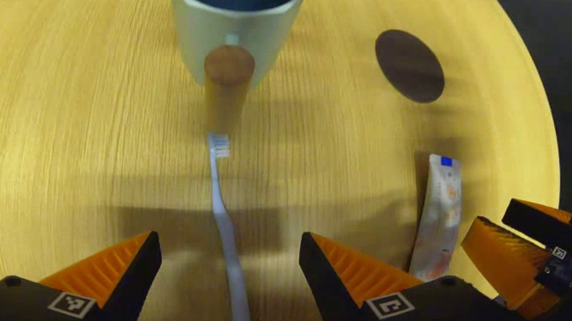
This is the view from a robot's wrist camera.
1. What is the depth value of the desk located at (26, 134) in cm? Leave out the unit.
14.3
2. Which is farther from the spot the photo was taken from, the toothbrush located at (228, 237) or the spot at pixel (371, 157)?
spot at pixel (371, 157)
3. depth of the spot at pixel (260, 309)
Answer in cm. Leave out the unit.
17.7
4. Could you check which is nearer to the camera, the spot at pixel (156, 20) or the spot at pixel (27, 191)?
spot at pixel (27, 191)
